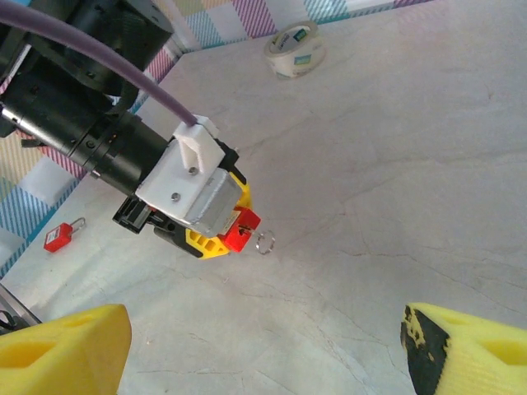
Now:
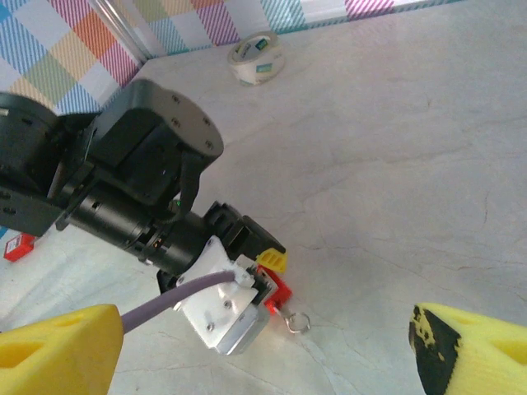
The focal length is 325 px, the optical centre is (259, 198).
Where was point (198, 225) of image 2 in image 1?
moved
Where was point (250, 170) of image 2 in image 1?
[287, 168]
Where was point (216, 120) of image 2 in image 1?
[251, 115]
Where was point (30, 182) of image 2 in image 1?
moved
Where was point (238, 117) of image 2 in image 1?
[274, 111]
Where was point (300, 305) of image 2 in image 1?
[339, 316]
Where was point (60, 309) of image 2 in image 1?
[94, 303]
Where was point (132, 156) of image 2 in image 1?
moved
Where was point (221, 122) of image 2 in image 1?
[256, 116]
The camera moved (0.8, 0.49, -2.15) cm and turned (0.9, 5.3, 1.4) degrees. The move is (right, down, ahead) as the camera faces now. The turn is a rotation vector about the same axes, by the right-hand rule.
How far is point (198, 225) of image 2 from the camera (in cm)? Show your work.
In image 1: it moved, so can't triangulate
Depth ≈ 27.3 cm
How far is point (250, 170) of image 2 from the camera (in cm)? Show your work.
In image 1: (287, 168)
Lens distortion: small
Without the rotation = (287, 168) rotated by (-0.9, -5.3, -1.4) degrees = (256, 173)
Parallax in x = 256 - 250 = 6 px, too small to triangulate
Depth ≈ 47.4 cm
